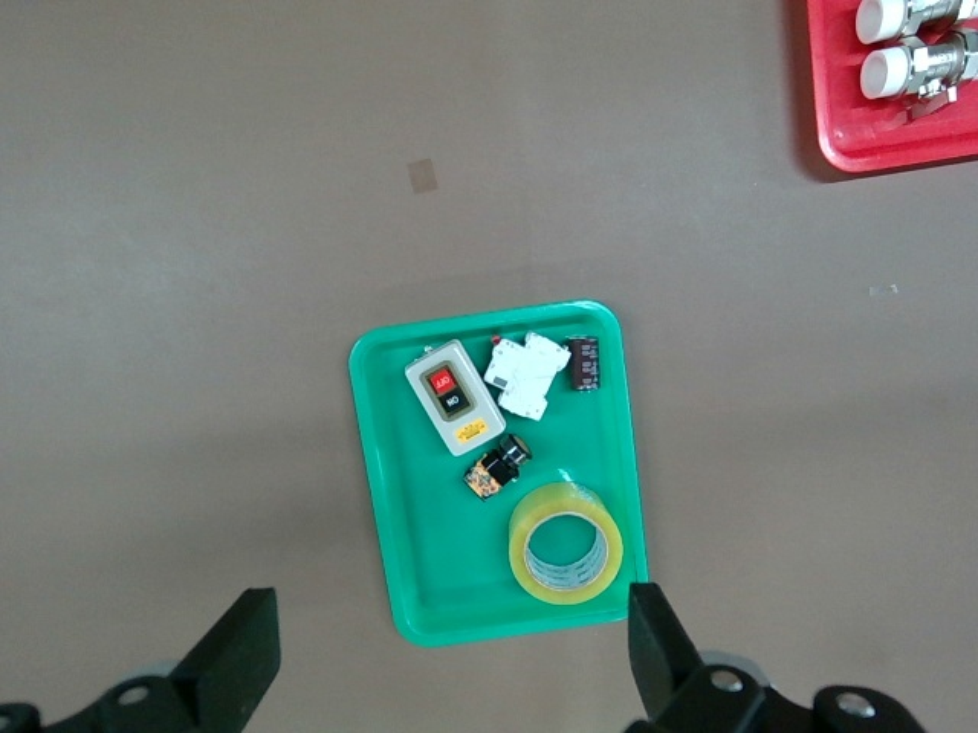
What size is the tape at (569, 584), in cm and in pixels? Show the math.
True size ≈ 11.6 cm
Edge pixels: (529, 495), (595, 595)
Apparent size = √((595 - 529)² + (595 - 495)²) = 120 px
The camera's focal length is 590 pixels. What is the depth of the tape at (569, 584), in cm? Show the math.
Depth = focal length · true size / apparent size = 590 · 11.6 / 120 = 57.0 cm
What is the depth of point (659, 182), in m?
0.58
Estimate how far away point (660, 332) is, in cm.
59.6
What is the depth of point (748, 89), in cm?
56.5
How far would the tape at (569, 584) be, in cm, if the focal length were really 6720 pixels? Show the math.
Depth = focal length · true size / apparent size = 6720 · 11.6 / 120 = 649.6 cm
